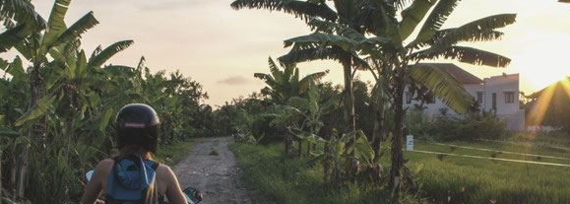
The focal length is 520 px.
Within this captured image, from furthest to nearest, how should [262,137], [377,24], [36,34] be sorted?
1. [262,137]
2. [377,24]
3. [36,34]

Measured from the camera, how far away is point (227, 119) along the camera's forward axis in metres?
53.3

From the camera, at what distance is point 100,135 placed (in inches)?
348

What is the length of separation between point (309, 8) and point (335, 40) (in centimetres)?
380

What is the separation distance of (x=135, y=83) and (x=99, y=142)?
7.55 metres

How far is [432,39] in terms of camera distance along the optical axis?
9404mm

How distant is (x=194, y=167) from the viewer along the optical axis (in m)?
17.3

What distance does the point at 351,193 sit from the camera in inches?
334

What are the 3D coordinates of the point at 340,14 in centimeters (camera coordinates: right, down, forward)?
(114, -182, 1100)

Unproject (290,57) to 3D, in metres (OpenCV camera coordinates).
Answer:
(0.12, -0.92, 10.91)

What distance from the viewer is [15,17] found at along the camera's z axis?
212 inches

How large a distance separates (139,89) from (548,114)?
30161 millimetres

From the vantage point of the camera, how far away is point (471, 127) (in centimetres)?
3356

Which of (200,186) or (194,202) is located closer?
(194,202)

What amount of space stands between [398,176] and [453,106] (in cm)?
133

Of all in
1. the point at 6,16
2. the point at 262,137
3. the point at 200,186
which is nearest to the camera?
the point at 6,16

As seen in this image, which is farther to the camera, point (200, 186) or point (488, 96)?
point (488, 96)

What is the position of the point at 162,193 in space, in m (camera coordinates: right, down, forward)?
(-0.62, 0.47, 2.62)

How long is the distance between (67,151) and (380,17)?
233 inches

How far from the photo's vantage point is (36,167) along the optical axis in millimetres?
7509

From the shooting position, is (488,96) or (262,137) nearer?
(262,137)

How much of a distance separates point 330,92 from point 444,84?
18.3m

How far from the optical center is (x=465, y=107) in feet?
25.1
